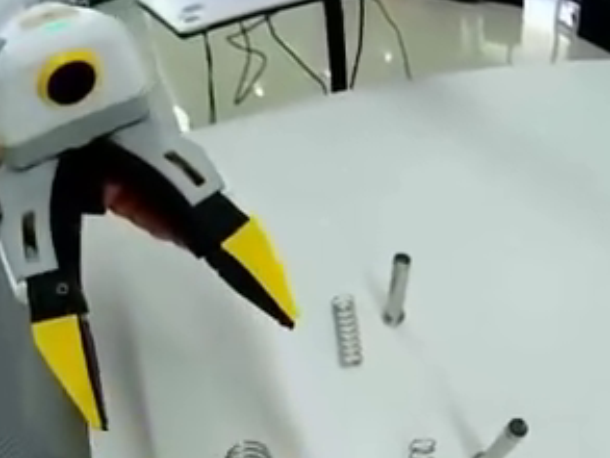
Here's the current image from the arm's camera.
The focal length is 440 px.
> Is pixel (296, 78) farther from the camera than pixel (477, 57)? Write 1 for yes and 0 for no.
0
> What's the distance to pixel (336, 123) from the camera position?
53.6 cm.
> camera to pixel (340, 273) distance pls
34.8 cm.
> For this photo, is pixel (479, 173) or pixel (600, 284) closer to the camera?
Pixel (600, 284).
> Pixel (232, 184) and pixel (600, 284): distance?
37.0 cm.
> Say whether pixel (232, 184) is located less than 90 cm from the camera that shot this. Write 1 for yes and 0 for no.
1
